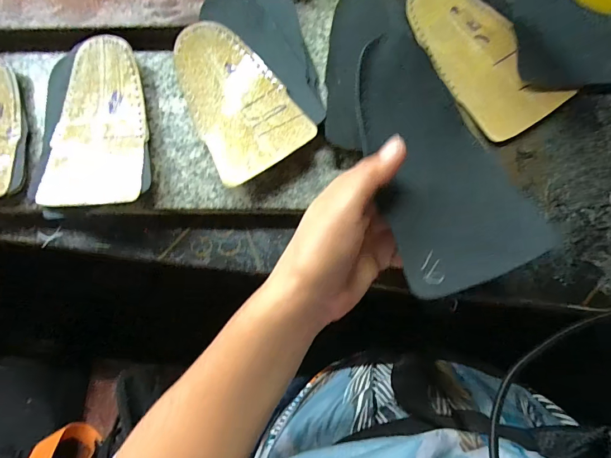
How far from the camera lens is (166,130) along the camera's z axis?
31.3 cm

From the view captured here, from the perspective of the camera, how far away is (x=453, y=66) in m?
0.321

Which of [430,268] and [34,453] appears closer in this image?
[430,268]

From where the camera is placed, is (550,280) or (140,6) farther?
(140,6)

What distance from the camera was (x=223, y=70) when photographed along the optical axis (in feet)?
0.987

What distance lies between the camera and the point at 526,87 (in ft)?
1.009

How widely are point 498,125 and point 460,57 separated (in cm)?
7.6

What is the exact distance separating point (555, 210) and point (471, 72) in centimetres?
13.9

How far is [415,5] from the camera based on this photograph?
330 millimetres

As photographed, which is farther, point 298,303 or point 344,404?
point 344,404

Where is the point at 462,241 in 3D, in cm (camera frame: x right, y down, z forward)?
(9.6, 0.7, 21.9)

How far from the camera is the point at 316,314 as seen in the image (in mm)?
223

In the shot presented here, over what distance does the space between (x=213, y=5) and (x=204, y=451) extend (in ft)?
1.132

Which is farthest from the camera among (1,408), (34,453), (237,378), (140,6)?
(1,408)

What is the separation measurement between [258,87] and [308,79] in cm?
4.3

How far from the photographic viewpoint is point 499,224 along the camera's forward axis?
8.72 inches

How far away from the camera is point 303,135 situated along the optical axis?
0.275 metres

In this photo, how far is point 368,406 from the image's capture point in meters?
0.326

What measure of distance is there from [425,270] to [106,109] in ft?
0.945

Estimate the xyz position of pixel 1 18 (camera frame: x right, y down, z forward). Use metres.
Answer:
(-0.277, -0.191, 0.324)

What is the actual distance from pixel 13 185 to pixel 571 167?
464mm

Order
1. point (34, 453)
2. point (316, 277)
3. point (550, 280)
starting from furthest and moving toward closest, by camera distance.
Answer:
point (34, 453) → point (550, 280) → point (316, 277)

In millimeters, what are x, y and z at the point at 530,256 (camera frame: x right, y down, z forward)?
(133, 16, 211)
